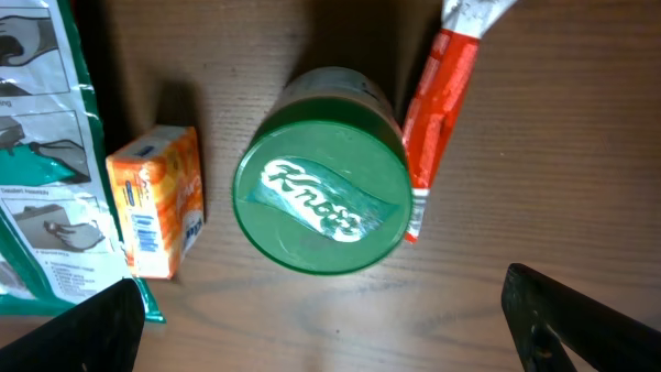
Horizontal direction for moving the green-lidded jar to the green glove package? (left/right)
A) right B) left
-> B)
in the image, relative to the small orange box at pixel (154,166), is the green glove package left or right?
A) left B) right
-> A)
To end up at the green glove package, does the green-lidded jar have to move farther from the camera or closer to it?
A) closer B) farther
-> B)
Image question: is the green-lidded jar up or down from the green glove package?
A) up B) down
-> A)
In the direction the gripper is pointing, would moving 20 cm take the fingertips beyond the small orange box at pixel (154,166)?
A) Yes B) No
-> A)
